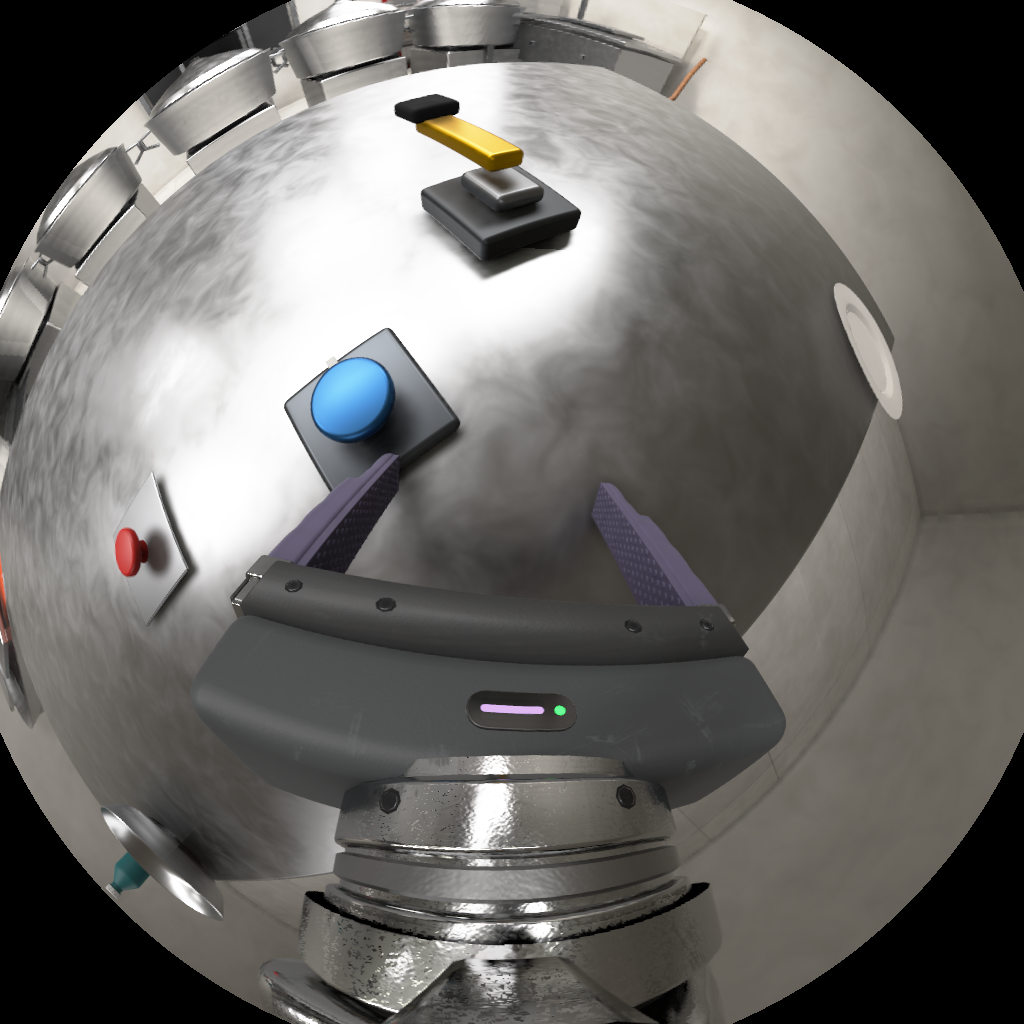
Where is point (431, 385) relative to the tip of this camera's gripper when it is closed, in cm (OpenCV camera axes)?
(-4.6, -6.8, 0.2)

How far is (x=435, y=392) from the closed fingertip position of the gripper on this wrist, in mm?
76

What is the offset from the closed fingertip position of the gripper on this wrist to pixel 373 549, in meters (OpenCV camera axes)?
(-0.085, 0.042, 0.004)

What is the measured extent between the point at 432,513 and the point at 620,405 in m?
0.157

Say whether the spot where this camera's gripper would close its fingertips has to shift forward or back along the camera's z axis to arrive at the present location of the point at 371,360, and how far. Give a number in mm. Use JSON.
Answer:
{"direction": "back", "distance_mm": 28}

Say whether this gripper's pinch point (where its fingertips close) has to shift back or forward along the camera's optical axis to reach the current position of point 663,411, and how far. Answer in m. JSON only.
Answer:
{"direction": "forward", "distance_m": 0.031}

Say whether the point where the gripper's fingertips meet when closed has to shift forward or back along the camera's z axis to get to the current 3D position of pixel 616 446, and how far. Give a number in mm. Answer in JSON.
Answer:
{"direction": "forward", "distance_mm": 25}

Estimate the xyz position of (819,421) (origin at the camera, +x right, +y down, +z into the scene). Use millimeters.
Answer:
(359, -106, 265)

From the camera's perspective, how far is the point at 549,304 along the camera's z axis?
23.2cm

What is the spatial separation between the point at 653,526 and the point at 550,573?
86 millimetres

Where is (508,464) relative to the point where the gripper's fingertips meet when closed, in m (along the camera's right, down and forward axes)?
(0.006, -0.015, 0.016)

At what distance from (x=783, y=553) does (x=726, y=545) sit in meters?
0.085

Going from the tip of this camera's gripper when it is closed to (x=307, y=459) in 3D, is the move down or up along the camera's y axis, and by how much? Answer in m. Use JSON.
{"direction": "up", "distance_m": 0.021}

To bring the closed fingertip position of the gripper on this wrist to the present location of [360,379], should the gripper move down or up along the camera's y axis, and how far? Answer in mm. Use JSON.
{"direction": "up", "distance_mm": 63}

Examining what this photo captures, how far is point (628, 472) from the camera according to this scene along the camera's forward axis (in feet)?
0.763

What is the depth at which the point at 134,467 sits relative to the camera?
18.3cm

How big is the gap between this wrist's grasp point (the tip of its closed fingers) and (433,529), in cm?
5.2

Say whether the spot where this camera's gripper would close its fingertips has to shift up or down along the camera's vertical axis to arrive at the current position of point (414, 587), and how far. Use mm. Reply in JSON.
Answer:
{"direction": "down", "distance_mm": 34}

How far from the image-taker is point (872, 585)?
1.342m

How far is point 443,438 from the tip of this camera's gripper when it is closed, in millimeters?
49
